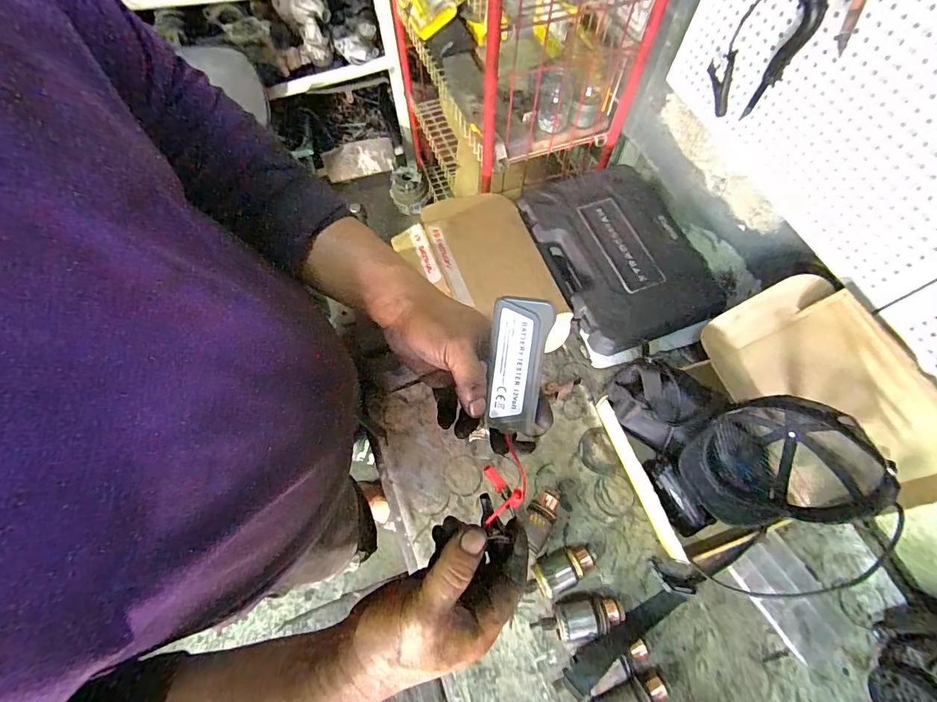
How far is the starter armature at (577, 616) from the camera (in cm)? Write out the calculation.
Edges: (536, 628), (615, 598)
Physical size ≈ 12.8 cm
Size in the image = √((615 - 536)² + (628 - 598)²) = 85 px
Focal length ≈ 420 px
Depth = focal length · physical size / size in the image = 420 · 12.8 / 85 = 63.2 cm
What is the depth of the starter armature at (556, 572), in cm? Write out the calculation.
Edges: (527, 591), (590, 550)
Physical size ≈ 11.8 cm
Size in the image = √((590 - 527)² + (591 - 550)²) = 75 px
Depth = focal length · physical size / size in the image = 420 · 11.8 / 75 = 66.1 cm
